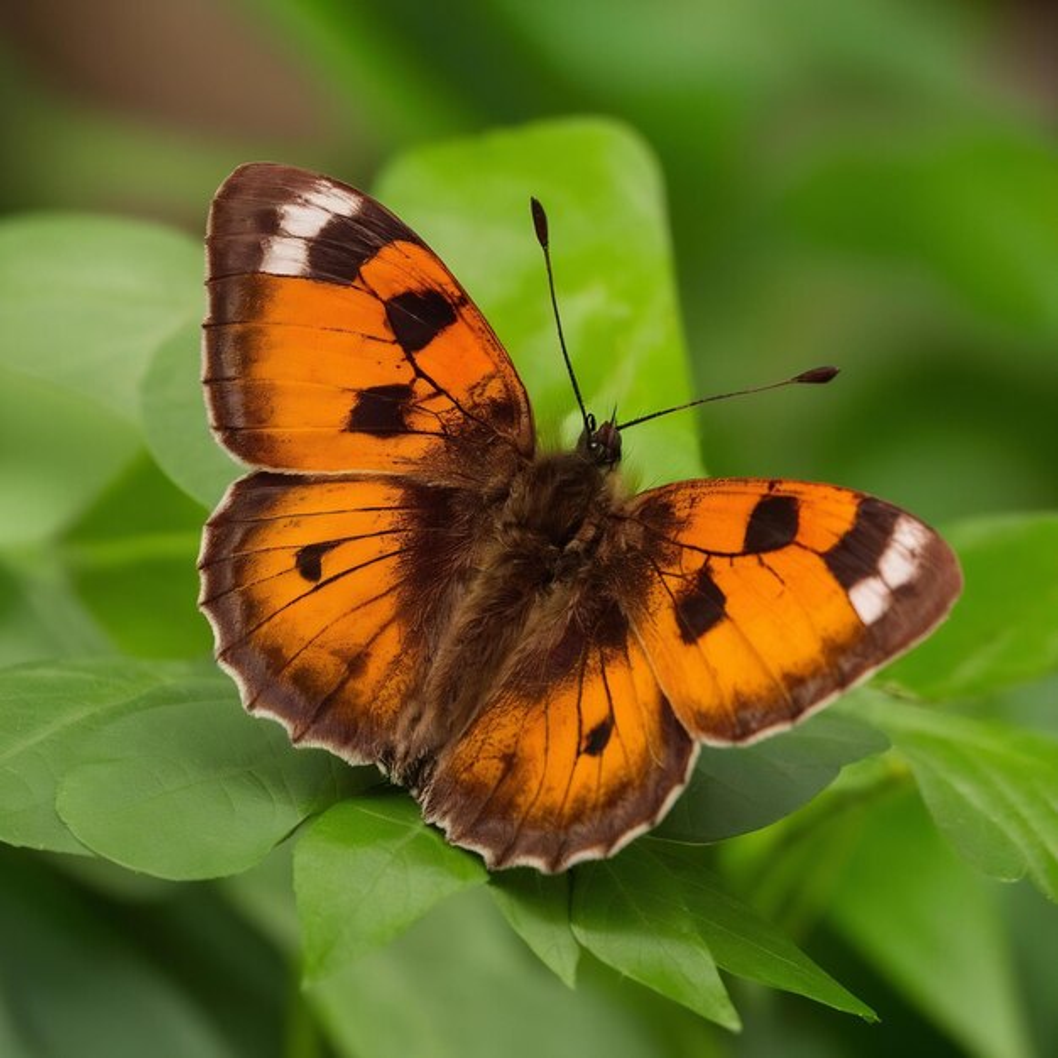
Q: The butterfly at pixel (497, 550) — depth?
(A) 29.8cm
(B) 6.6cm
(C) 14.0cm
A: C
